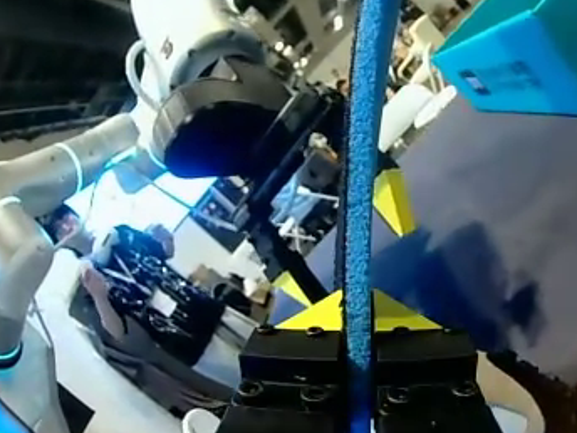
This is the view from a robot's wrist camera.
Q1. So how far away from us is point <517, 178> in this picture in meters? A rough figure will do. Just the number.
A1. 0.3

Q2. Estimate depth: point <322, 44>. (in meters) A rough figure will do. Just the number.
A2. 7.1

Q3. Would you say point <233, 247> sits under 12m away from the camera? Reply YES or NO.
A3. YES

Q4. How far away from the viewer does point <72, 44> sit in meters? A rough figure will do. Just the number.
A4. 4.6

